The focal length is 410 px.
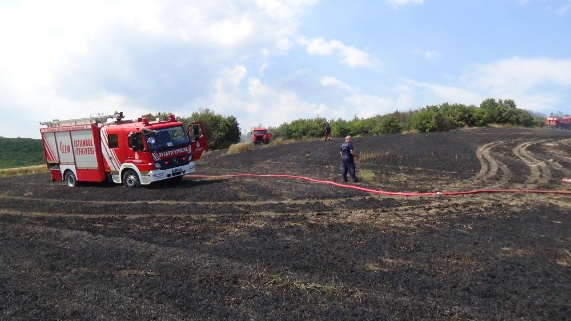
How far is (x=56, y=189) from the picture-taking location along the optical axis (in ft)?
55.9

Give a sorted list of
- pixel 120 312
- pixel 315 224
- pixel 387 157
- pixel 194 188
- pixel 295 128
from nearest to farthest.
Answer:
pixel 120 312
pixel 315 224
pixel 194 188
pixel 387 157
pixel 295 128

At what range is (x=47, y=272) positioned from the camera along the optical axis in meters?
6.05

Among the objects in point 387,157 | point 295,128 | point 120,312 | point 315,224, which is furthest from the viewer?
point 295,128

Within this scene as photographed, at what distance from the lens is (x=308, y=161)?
23484 mm

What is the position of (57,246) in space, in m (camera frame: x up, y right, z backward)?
(-1.57, -4.17, -7.56)

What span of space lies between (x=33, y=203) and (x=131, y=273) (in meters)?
9.72

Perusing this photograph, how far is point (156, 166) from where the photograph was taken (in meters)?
14.8

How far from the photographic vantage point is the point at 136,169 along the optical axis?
15.1m

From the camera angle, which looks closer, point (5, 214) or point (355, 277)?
point (355, 277)

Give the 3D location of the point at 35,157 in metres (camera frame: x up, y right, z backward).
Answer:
(0.46, -36.23, -59.97)

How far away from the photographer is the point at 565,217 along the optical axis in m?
8.23

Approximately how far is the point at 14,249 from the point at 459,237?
7971mm

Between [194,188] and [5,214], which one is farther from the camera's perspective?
[194,188]

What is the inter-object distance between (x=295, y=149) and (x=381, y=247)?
24.7 metres

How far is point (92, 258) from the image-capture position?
21.8ft

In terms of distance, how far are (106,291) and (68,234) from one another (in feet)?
13.0

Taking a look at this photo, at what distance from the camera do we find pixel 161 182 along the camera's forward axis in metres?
16.6

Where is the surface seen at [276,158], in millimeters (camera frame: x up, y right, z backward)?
(129, -608, -26688)

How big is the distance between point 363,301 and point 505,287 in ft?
5.76

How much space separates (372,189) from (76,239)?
8.00 metres

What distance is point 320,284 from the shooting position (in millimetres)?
5129

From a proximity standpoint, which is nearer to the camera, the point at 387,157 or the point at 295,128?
the point at 387,157
